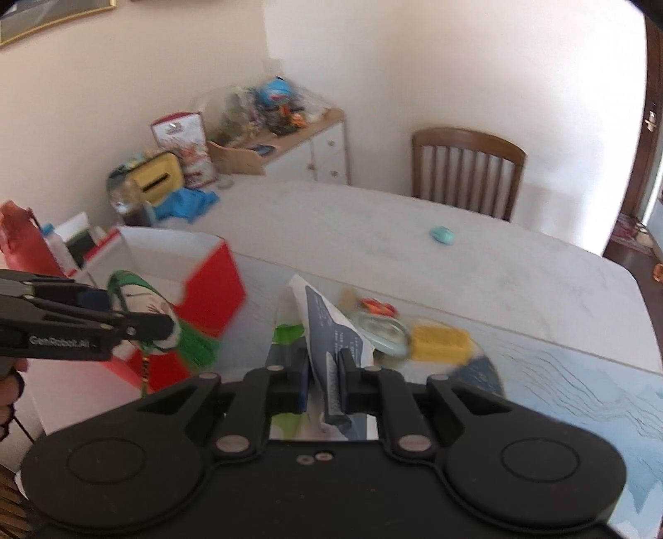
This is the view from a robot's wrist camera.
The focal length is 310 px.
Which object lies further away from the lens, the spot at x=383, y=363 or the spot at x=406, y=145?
spot at x=406, y=145

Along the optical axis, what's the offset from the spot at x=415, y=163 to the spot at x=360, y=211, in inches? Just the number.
-19.0

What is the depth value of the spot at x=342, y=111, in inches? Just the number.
46.6

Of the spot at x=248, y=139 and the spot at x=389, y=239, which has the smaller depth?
spot at x=389, y=239

